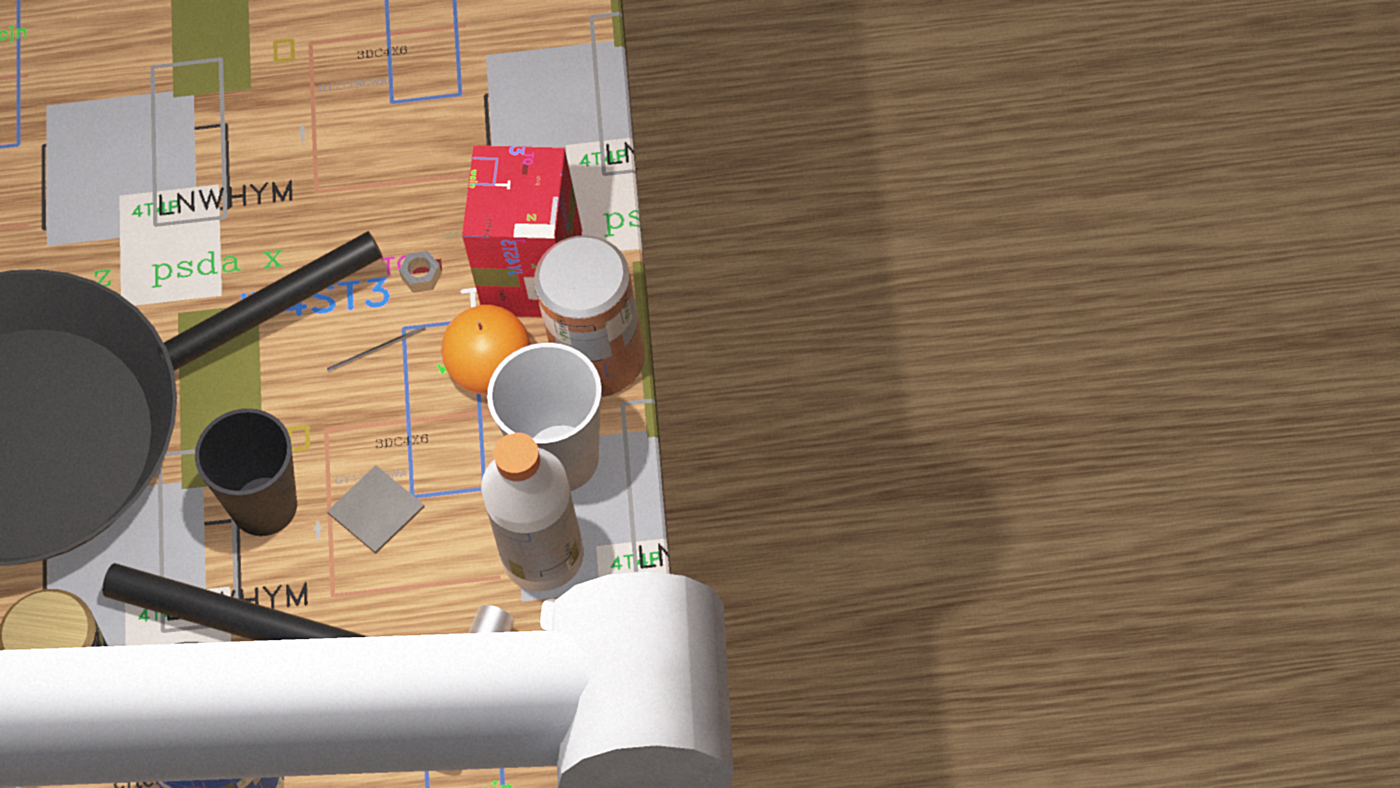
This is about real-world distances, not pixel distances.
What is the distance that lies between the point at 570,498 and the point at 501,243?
7.88 inches

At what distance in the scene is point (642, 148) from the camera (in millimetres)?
3918

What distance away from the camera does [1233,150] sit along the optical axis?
3.862 meters

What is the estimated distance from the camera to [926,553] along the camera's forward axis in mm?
3689

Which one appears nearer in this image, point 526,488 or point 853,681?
point 526,488

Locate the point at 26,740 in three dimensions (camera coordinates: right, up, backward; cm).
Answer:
(-39.0, -20.0, -241.4)

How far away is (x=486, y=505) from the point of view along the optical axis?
2825mm

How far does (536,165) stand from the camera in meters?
2.938

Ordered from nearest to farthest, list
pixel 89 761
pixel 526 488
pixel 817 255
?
pixel 89 761, pixel 526 488, pixel 817 255

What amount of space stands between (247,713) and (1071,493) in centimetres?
141.6

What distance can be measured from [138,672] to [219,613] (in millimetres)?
464

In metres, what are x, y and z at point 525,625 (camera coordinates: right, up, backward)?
(-0.121, -0.161, -2.894)

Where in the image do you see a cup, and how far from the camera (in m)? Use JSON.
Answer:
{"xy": [250, 469], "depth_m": 2.952}

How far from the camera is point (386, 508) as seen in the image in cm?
294.3

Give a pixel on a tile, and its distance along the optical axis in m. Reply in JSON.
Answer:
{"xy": [375, 509], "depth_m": 2.943}

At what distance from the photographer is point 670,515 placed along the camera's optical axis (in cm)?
372.9

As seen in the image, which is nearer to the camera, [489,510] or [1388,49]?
[489,510]

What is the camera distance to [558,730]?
2440mm

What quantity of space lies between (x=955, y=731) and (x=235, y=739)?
1281 mm
